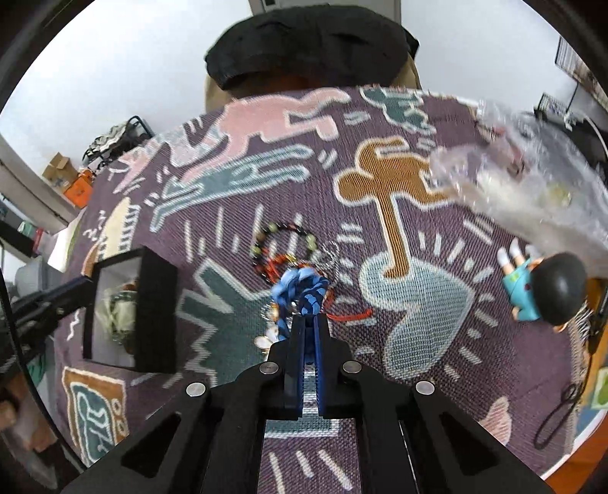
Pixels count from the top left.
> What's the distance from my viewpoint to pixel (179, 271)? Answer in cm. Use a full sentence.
The distance between the lens and pixel (179, 271) is 23.6 cm.
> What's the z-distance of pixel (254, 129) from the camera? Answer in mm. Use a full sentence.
Pixel (254, 129) sits 327 mm from the camera.
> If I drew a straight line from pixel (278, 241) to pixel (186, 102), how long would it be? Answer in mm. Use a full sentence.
distance from pixel (278, 241) to pixel (186, 102) is roughly 1724 mm
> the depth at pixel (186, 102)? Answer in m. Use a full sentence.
In camera coordinates, pixel (186, 102) has a depth of 1.319 m.
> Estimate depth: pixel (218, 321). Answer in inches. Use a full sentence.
From where the picture was taken, pixel (218, 321) is about 8.0 in away.
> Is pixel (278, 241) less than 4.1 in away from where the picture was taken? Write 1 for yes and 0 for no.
0
